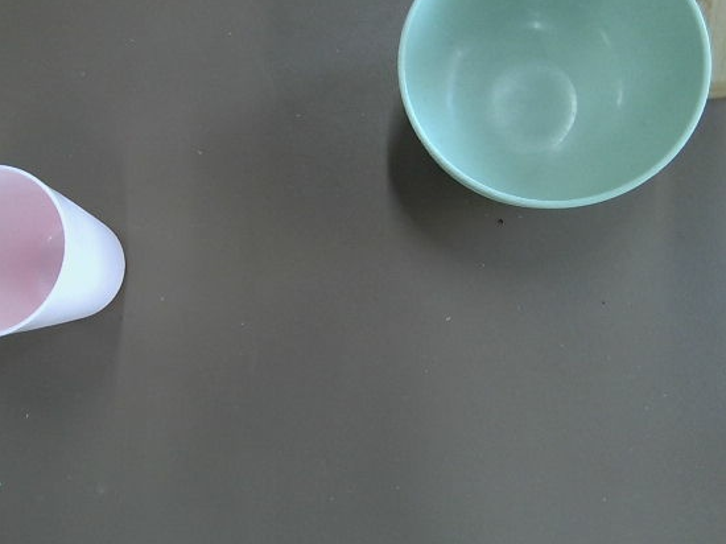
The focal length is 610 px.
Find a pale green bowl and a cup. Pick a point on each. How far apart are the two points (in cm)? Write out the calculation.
Pale green bowl: at (555, 61), depth ≈ 31.9 cm
Cup: at (5, 259), depth ≈ 32.5 cm
Difference across the image ≈ 30.8 cm
Depth difference = 32.5 - 31.9 = 0.6 cm
Total distance = √(difference across the image² + depth difference²) = √(30.8² + 0.6²) = 30.8 cm
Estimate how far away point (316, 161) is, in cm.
33.6
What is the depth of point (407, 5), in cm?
33.9
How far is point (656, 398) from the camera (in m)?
0.30
